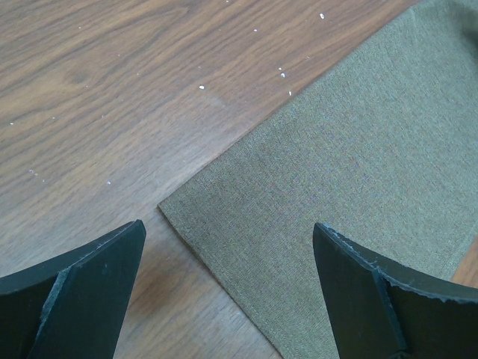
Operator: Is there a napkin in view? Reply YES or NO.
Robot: YES
